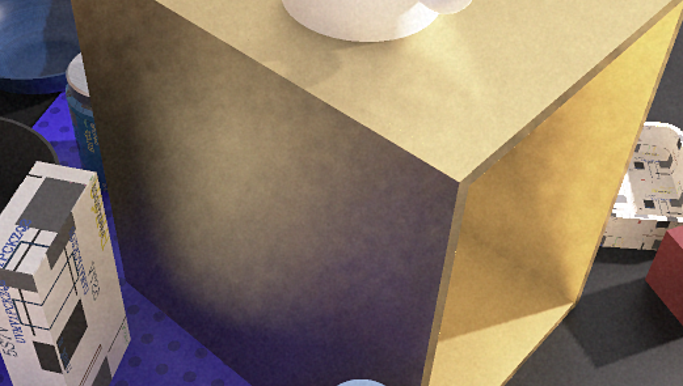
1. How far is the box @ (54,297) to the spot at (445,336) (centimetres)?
approx. 30.4 centimeters
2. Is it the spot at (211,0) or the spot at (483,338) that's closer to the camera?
the spot at (211,0)
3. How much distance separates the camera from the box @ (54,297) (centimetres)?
approx. 54.1 centimeters
